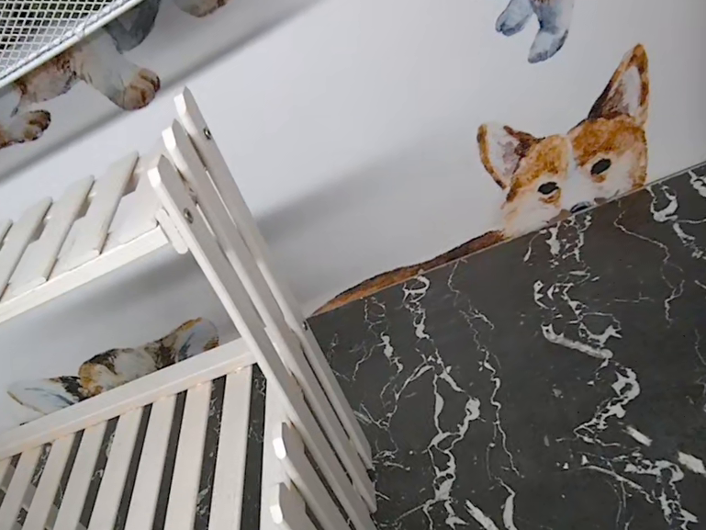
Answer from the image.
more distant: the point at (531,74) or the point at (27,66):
the point at (531,74)
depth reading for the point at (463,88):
59.5 centimetres
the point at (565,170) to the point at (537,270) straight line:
10.7 centimetres
